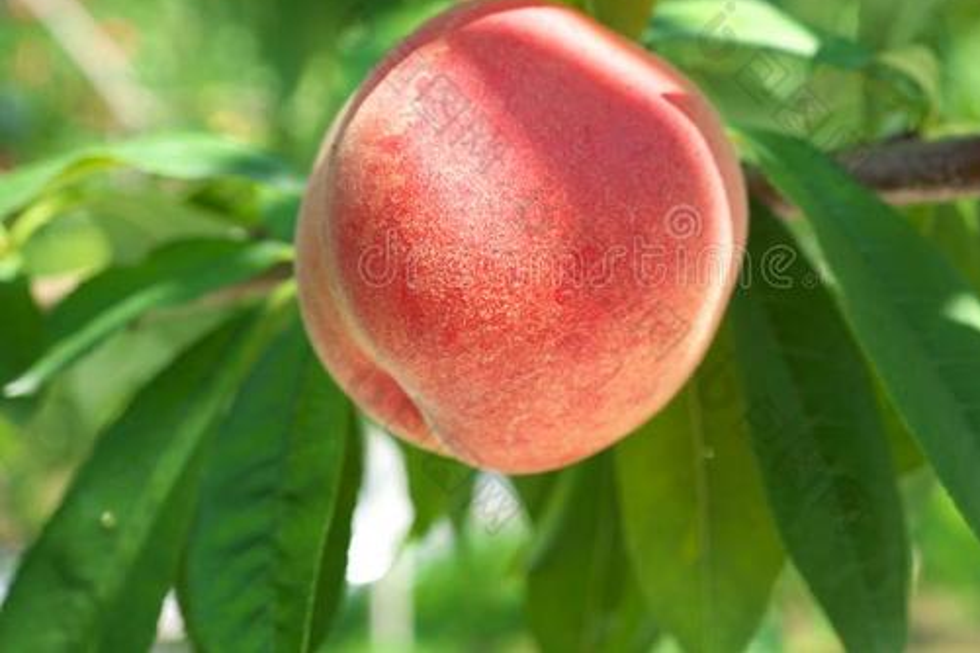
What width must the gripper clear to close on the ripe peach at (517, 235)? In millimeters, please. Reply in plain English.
It measures about 73 mm.
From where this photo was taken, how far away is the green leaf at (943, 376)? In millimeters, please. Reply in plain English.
It's roughly 442 mm from the lens.
